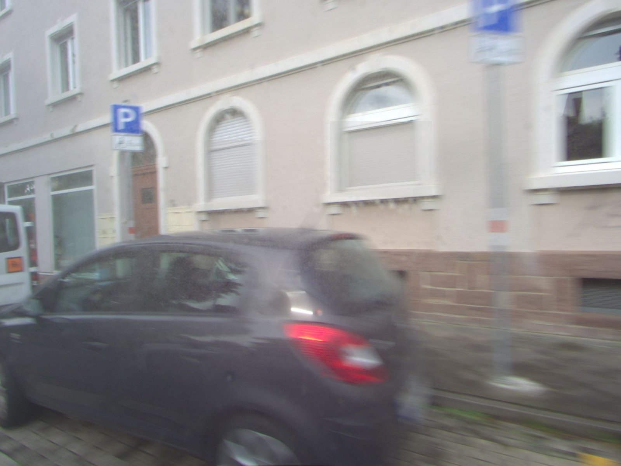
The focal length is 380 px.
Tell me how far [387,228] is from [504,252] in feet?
7.86

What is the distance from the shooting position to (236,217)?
6949 millimetres

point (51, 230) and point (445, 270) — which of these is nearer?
point (445, 270)

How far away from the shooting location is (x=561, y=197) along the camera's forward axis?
4.64m

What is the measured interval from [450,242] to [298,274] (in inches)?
150

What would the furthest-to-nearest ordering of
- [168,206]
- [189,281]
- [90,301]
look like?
[168,206] > [90,301] > [189,281]

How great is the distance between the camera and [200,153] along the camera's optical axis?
725 cm

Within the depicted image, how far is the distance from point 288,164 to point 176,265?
160 inches

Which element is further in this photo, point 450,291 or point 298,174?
point 298,174

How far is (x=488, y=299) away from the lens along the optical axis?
4935mm

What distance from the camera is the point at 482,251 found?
5002 mm

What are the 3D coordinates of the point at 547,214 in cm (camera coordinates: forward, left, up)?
(470, -278, 20)

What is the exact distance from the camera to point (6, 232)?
607 cm

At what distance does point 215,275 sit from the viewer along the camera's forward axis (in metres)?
2.08

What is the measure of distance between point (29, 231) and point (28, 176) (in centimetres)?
636

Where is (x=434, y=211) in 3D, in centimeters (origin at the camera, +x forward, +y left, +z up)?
(526, -165, 28)

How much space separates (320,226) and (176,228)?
10.9 feet

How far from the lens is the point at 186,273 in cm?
249

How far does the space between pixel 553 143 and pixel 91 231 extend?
10177 millimetres

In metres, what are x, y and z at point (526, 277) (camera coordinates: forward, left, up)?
(4.75, -2.59, -0.52)

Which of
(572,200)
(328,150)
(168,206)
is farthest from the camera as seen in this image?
(168,206)

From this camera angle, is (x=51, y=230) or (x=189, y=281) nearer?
(x=189, y=281)

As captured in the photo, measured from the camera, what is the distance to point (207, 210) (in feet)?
23.4
